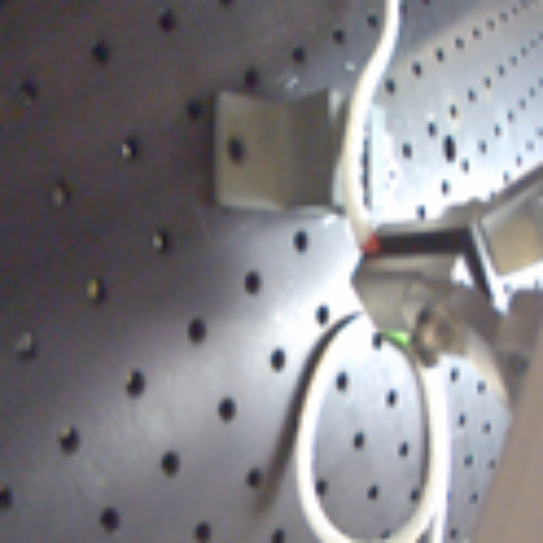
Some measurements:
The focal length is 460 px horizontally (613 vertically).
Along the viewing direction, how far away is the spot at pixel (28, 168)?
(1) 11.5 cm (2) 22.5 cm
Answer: 1
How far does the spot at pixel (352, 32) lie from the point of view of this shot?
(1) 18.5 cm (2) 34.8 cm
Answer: 1
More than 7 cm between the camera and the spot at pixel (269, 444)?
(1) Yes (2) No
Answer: 1
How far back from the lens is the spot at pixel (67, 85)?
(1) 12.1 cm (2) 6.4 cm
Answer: 1
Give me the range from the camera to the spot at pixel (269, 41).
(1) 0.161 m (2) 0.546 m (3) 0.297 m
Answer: 1
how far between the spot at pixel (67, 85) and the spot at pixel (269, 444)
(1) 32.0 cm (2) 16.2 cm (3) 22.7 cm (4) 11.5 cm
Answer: 4
